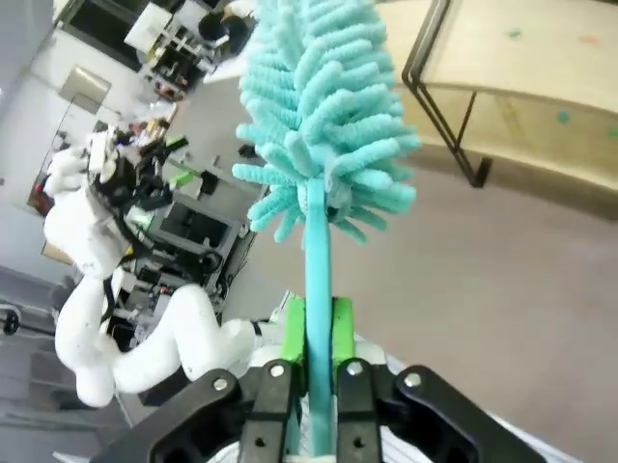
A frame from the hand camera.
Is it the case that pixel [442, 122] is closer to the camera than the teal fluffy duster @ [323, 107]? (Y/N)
N.
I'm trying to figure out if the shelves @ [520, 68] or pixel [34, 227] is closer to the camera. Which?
The shelves @ [520, 68].
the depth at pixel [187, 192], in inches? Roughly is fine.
135 inches.
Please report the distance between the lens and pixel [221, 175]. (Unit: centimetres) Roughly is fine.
232 centimetres.
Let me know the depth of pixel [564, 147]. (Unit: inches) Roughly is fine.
17 inches.
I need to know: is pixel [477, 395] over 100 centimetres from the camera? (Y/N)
N.
